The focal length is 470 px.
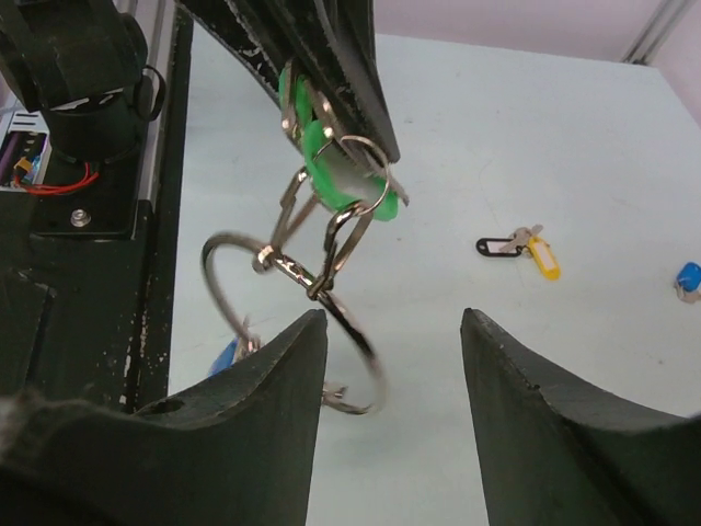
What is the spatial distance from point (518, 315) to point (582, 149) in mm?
279

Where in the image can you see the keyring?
(209, 263)

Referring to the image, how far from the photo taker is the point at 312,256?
42.3 cm

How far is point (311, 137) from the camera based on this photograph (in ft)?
0.37

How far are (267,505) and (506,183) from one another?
19.23 inches

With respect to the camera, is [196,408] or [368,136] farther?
[368,136]

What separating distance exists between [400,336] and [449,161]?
0.740ft

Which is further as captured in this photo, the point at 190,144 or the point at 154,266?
the point at 190,144

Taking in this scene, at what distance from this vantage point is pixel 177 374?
0.35m

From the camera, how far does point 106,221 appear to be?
399mm

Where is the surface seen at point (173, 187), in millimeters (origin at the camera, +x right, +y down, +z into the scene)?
(-159, -68, 444)

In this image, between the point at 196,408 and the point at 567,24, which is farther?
the point at 567,24

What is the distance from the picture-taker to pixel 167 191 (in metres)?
0.44

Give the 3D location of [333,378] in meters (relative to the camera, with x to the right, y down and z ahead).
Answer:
(-0.012, 0.089, 0.365)

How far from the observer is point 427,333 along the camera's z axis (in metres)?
0.40

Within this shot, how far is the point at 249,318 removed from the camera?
0.38 m

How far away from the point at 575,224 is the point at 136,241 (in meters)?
0.43

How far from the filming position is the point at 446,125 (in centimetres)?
54.9
